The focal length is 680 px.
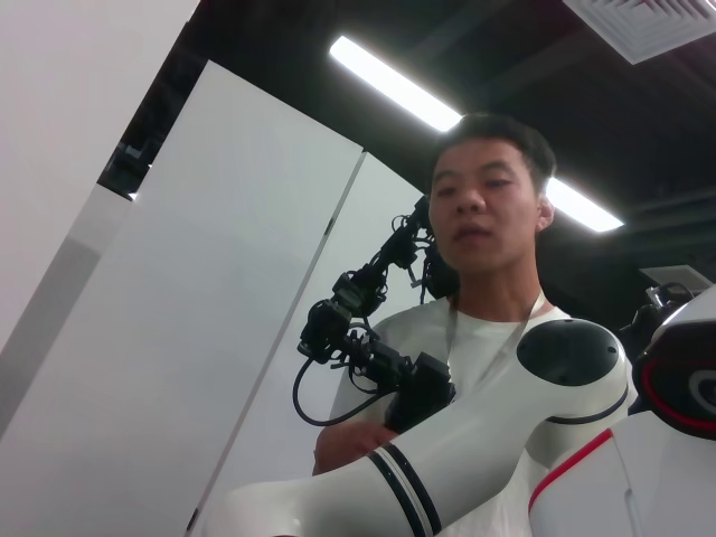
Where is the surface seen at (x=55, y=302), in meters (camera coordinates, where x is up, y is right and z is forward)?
(-0.118, -1.142, 2.656)

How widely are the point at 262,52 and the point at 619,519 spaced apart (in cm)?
452.9

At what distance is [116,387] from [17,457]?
18.9 cm

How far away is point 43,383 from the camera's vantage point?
1.180 metres

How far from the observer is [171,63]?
4887 mm

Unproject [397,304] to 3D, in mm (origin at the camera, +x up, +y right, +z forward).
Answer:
(-74, 106, 1540)

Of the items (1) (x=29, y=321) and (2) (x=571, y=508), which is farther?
(1) (x=29, y=321)

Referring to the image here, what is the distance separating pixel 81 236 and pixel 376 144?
2.520 m

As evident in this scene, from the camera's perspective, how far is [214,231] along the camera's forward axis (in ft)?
4.386

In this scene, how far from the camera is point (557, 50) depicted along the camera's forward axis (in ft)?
11.423

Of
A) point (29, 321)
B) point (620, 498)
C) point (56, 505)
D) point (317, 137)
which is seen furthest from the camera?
point (29, 321)

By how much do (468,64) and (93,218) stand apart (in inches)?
91.50

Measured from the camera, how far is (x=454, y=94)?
4.361 meters

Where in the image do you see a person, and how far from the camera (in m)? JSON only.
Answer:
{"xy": [487, 224], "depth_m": 0.862}

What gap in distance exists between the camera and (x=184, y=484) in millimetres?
1263

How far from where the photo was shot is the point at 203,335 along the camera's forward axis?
1.304m

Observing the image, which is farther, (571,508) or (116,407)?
(116,407)

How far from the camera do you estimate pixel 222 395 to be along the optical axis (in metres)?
1.311
